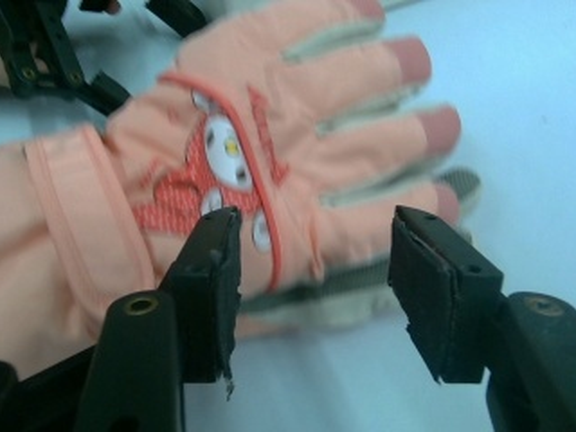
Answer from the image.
- What distance is the point at (326, 202) from the camera at? Answer in m.
- 0.140 m
- Estimate, in the real 3D scene, the distance from the point at (485, 319) to the point at (438, 123). Answer in m.
- 0.098 m
- How far off is the point at (346, 153) from whoever took this picture? Answer in m.
- 0.142 m
- So how far away from us is the point at (562, 38) in this picture? Answer in m.
- 0.278 m
